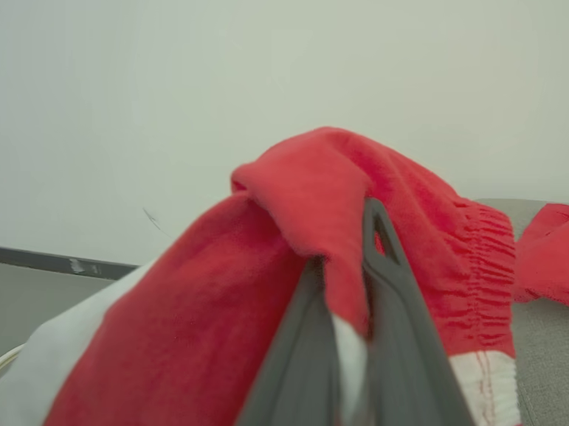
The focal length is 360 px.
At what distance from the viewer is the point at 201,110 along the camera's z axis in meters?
0.60

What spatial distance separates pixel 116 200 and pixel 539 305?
71.2 centimetres

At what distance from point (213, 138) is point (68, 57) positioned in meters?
0.26

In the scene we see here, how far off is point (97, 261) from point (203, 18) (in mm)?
568

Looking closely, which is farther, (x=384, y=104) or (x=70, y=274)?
(x=70, y=274)

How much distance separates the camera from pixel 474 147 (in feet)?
1.73

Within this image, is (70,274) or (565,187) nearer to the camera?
(565,187)

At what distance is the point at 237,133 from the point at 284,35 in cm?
17.4

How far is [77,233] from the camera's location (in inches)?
31.91

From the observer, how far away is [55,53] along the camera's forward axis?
0.61m

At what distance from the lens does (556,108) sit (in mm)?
469

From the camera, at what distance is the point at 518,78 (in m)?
0.46

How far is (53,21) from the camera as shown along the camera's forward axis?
0.58m

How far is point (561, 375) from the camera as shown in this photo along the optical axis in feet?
0.82

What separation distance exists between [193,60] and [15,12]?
0.940 ft

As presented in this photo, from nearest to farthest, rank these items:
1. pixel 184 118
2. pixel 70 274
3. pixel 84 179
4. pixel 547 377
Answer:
pixel 547 377
pixel 184 118
pixel 84 179
pixel 70 274

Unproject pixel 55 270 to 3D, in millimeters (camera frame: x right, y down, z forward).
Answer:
(-501, 126, 876)

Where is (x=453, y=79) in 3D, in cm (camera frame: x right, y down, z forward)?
(23.9, -19.0, 48.5)

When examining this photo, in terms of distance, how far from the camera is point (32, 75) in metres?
0.64

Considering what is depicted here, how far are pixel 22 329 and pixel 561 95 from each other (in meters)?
0.99

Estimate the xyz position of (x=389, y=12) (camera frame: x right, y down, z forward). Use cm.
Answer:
(13.9, -26.9, 46.1)

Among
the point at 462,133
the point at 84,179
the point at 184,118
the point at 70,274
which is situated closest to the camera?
the point at 462,133
